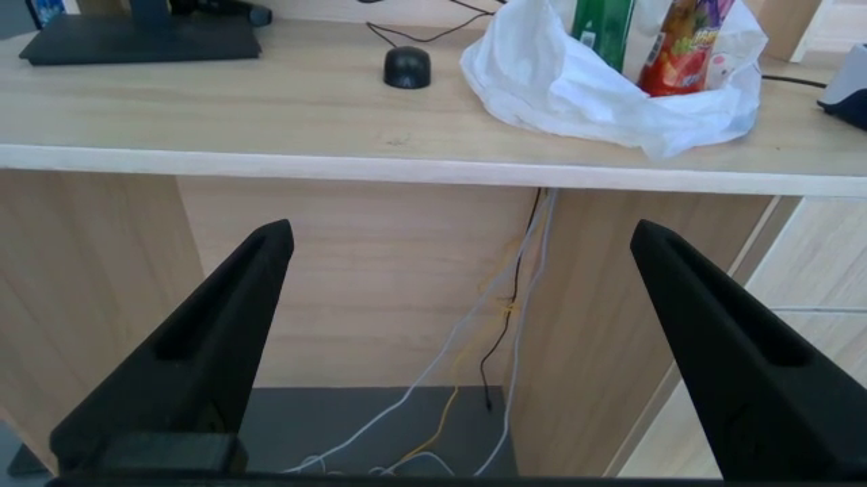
- Is the horizontal gap from the bottle @ x=600, y=39 to the left edge bigger than half the image width?
- Yes.
- Would moving the black mouse leftward in the camera view bring it horizontally closer to the bottle @ x=600, y=39?
- No.
- To look directly at the bag @ x=573, y=96, should a person sharing the camera's viewpoint turn left or right?
- Right.
